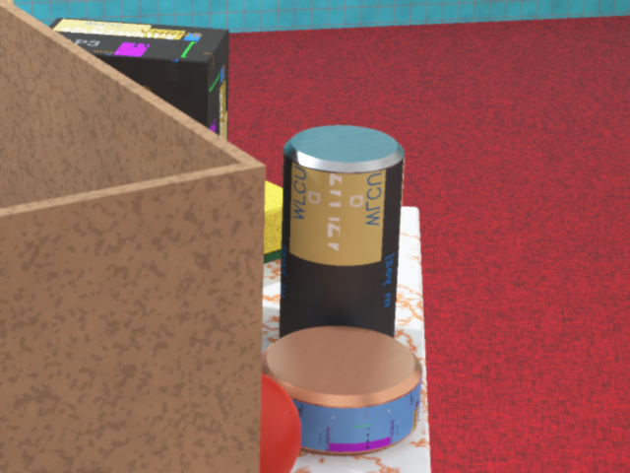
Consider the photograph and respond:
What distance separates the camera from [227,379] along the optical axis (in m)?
0.630

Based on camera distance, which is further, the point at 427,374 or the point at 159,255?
the point at 427,374

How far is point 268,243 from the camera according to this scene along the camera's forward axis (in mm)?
1050

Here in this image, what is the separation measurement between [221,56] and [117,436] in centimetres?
35.6

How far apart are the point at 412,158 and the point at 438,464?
107.3 centimetres

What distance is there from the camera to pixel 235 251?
61.0 cm

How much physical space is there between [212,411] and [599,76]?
3.015 metres

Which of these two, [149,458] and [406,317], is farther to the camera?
[406,317]

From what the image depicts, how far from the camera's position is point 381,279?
0.916m

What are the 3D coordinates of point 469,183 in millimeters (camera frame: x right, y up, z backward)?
(273, 93, -2955)

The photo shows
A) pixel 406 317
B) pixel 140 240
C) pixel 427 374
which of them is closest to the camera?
pixel 140 240

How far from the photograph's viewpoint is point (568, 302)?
2.523m

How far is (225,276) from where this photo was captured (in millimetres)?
612

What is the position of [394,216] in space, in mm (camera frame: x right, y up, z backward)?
(43, 11, -908)

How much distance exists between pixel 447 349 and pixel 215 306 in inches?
69.78

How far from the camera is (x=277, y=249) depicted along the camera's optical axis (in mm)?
1059

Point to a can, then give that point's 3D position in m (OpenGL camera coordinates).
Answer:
(341, 230), at (0.014, 0.003, -0.894)

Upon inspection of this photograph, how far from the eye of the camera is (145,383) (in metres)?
0.610
